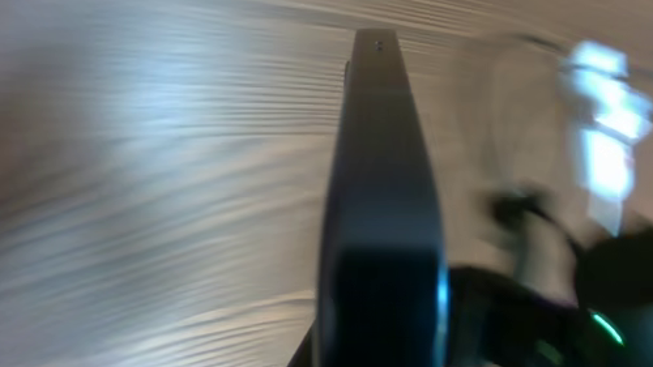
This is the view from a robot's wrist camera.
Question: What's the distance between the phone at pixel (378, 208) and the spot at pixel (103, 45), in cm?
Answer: About 23.6cm

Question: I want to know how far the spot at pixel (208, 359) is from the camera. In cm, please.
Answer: About 29.8cm

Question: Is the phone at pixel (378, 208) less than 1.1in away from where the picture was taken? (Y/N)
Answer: N

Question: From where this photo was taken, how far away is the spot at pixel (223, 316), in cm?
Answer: About 29.9cm

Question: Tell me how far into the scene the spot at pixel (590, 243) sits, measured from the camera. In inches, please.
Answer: About 8.4in

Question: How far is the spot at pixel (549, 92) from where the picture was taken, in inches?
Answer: About 18.9in

